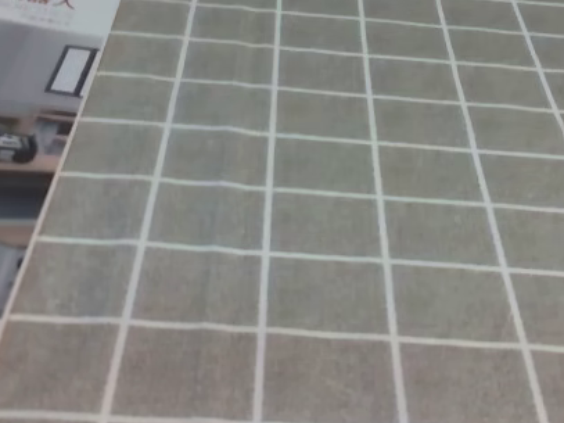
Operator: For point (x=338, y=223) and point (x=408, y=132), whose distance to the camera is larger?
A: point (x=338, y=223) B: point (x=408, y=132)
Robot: B
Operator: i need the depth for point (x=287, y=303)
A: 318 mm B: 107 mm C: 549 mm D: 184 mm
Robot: A
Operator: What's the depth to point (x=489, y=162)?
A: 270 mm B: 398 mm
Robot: B
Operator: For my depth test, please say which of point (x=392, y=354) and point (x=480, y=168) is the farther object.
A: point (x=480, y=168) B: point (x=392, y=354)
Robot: A
